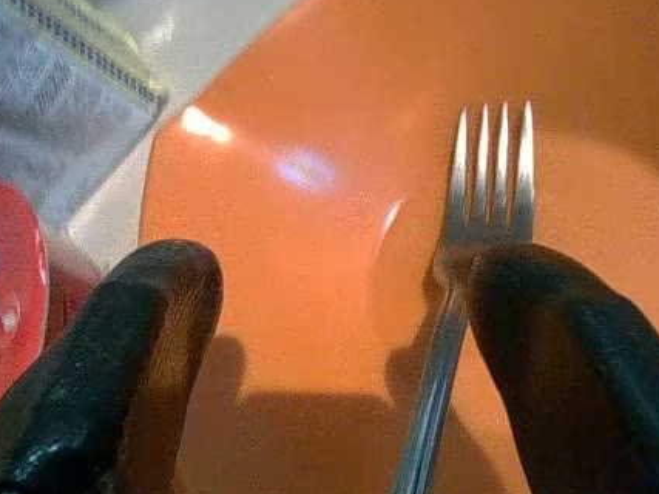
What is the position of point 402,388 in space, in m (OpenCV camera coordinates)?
(0.020, 0.039, 0.175)

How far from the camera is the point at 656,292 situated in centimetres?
15.6

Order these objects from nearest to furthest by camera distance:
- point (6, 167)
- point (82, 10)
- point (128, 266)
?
point (128, 266) < point (6, 167) < point (82, 10)

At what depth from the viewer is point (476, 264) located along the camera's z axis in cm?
10.3

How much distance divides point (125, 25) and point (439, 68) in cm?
23.3

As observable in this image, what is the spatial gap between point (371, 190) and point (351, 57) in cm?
4.1

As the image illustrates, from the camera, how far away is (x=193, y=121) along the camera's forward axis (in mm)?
190

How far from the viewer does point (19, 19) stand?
0.231 m

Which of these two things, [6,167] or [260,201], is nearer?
[260,201]

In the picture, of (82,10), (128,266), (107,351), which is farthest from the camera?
(82,10)

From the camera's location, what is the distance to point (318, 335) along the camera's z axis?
0.184 meters

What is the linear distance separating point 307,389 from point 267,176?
0.216ft

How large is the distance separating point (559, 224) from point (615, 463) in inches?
4.55

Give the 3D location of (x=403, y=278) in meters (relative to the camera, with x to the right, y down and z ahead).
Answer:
(0.022, 0.010, 0.191)

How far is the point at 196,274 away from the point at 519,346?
48mm

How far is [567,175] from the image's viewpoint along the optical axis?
0.582 feet

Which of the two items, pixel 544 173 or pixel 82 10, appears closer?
pixel 544 173

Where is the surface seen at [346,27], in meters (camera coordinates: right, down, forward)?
(0.005, -0.067, 0.189)

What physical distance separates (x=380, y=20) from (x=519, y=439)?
0.452 ft

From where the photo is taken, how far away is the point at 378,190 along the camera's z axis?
0.195 metres

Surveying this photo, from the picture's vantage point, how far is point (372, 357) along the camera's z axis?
18.3 cm

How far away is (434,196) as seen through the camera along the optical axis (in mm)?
192

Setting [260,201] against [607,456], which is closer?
[607,456]
